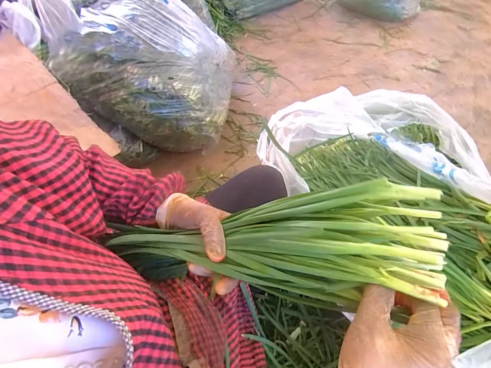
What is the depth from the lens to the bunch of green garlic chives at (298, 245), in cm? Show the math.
Opposite edges: (111, 251), (447, 236)
Physical size across the line of sight ≈ 38.3 cm
Apparent size = √((447 - 111)² + (251 - 236)²) = 336 px
Focal length ≈ 280 px
Distance from the camera = focal length × physical size / apparent size = 280 × 38.3 / 336 = 31.9 cm
